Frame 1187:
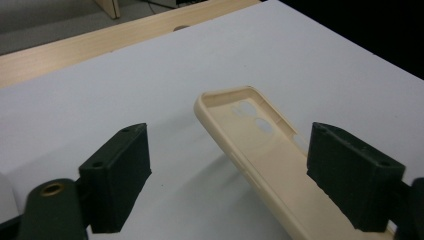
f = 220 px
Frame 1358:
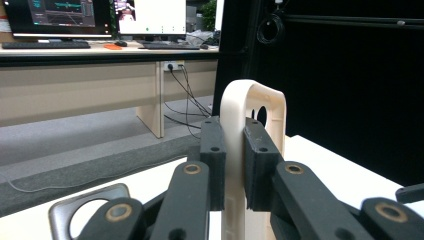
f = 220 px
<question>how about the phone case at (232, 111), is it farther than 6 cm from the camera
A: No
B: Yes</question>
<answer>B</answer>
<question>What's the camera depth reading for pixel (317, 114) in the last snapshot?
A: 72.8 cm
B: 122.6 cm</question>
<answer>B</answer>
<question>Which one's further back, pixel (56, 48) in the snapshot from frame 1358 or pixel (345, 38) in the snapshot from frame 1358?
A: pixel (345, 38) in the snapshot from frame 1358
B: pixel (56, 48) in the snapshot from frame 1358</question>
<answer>B</answer>
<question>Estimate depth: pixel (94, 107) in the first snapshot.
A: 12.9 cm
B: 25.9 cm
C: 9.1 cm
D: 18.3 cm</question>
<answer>B</answer>
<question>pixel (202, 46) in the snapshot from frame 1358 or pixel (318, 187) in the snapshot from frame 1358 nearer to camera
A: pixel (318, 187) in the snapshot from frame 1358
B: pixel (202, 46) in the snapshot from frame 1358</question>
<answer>A</answer>
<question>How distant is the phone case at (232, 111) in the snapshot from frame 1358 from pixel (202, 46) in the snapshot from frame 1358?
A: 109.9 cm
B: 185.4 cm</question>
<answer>B</answer>
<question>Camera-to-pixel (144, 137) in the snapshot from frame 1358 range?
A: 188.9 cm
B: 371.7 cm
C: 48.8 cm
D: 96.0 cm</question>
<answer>A</answer>
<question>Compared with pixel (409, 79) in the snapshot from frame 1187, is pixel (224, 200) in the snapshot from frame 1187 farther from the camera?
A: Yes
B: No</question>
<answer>B</answer>
